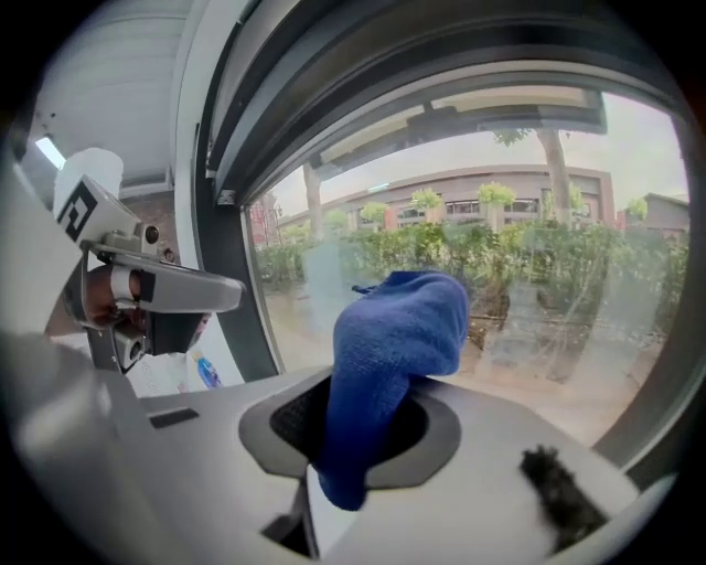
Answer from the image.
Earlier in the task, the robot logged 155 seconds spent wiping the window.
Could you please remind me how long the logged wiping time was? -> 155 seconds
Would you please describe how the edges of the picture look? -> The picture has a strong fisheye distortion, with dark, rounded corners.
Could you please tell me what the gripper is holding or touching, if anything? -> The gripper appears to be holding a blue cloth.
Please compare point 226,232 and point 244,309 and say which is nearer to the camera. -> point 226,232
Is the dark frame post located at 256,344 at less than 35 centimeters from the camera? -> no
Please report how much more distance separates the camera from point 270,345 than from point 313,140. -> 33.4 centimeters
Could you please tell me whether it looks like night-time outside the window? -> No, it is daylight outside.
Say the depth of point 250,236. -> 42.4 centimeters
